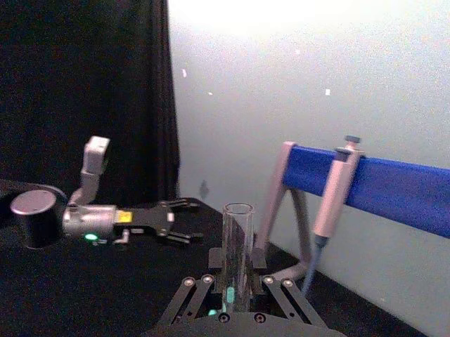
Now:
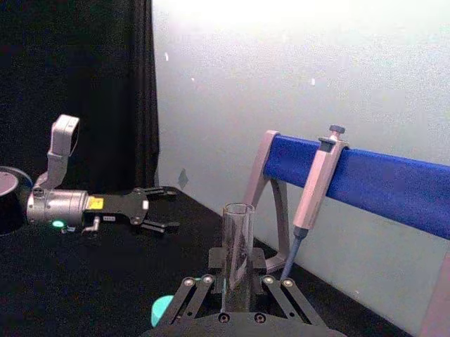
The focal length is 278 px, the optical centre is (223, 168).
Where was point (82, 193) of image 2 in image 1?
[112, 207]
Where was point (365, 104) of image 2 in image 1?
[381, 113]
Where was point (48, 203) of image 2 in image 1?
[82, 217]
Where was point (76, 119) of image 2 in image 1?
[106, 140]
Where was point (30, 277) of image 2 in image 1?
[66, 287]
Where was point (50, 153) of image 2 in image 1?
[83, 172]
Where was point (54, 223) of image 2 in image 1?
[87, 236]
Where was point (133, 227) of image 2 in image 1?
[160, 238]
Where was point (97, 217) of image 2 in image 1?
[126, 230]
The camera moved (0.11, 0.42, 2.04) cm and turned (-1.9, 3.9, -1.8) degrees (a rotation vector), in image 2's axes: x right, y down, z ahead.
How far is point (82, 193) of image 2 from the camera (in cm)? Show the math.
Match in image 1: (112, 207)
Lens distortion: small
With the camera's turn undone = (112, 207) rotated by (1.9, -3.9, 1.8) degrees = (89, 195)
Shift in x = 89 − 82 = 7 px, too small to triangulate
Depth by eye ≈ 43.7 cm
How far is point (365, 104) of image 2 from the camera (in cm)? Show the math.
Match in image 1: (381, 113)
Lens distortion: small
With the camera's turn undone = (381, 113) rotated by (1.9, -3.9, 1.8) degrees = (360, 110)
Shift in y = 110 − 104 = 6 px, too small to triangulate
Depth by eye ≈ 42.9 cm
